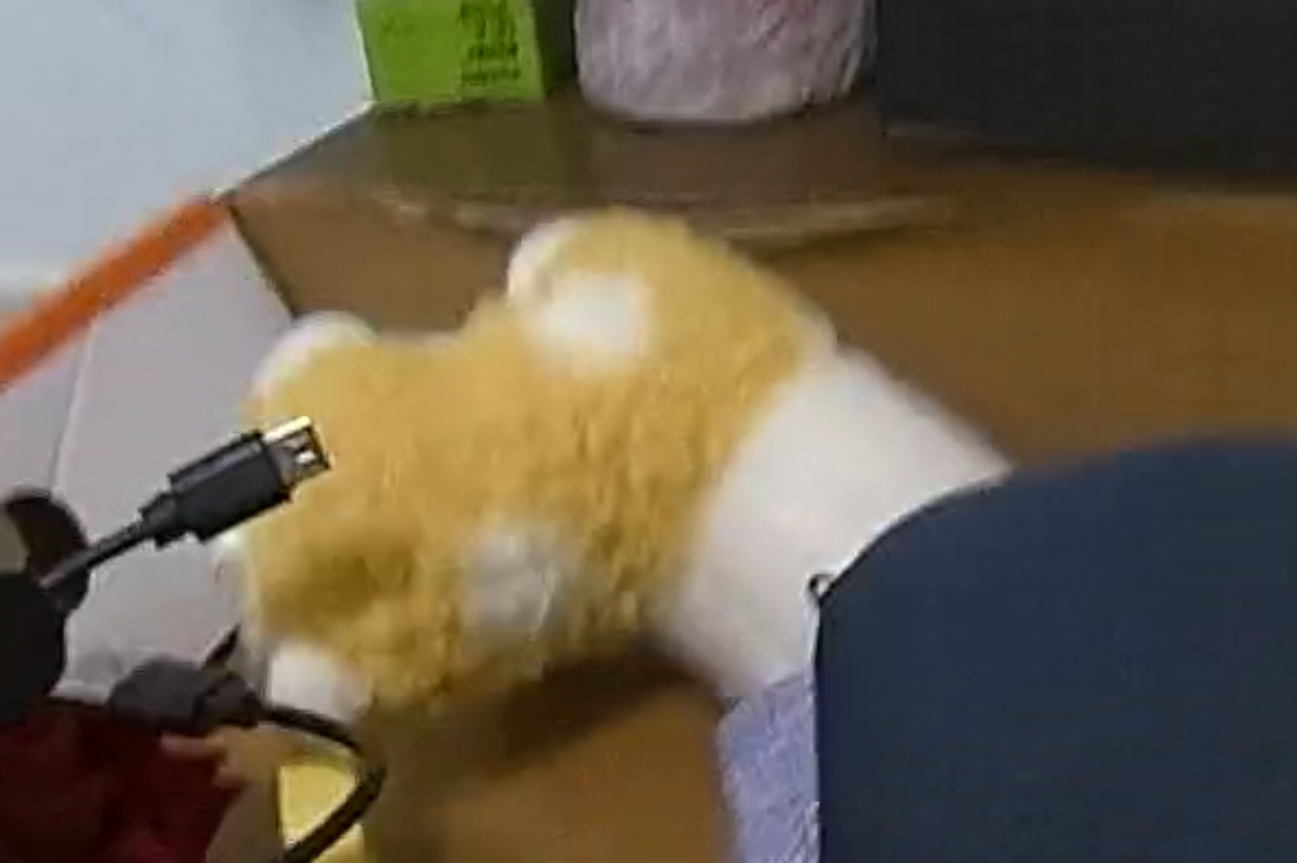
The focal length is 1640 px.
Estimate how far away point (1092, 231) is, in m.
0.268
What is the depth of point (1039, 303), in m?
0.278
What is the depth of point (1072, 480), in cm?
18.4
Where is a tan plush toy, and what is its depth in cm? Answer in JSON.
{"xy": [643, 441], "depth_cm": 23.8}
